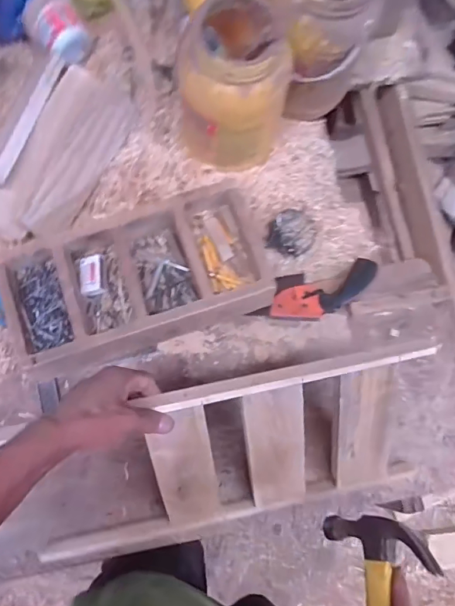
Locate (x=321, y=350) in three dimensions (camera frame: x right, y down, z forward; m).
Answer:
(0.146, 0.077, 0.720)

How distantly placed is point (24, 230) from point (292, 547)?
3.732ft

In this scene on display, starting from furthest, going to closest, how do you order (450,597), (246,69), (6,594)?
1. (450,597)
2. (6,594)
3. (246,69)

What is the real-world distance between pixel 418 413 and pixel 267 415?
30.0 centimetres

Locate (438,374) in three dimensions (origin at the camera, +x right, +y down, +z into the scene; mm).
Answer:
(331, 114, 721)

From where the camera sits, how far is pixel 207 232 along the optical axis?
70.3 cm

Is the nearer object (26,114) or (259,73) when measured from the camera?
(259,73)

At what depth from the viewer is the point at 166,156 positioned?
81.0 cm

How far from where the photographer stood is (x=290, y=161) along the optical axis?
0.852m

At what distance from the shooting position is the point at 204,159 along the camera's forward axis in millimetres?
792

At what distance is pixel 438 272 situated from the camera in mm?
847

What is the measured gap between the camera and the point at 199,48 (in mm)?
644

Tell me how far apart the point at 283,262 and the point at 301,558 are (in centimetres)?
96.9

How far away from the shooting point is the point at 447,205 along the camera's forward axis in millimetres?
1269

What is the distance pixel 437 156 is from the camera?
129.2 centimetres

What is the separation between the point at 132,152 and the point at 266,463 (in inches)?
21.33

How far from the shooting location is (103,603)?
535 mm

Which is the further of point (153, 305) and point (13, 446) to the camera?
point (153, 305)

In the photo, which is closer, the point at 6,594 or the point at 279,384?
the point at 279,384

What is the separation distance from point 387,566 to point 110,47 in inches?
35.40

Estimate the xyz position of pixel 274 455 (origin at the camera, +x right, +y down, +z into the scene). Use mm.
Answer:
(61, 199, 571)

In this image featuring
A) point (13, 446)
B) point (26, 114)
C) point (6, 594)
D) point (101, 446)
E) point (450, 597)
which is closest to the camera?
point (13, 446)

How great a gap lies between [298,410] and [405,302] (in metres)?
0.306
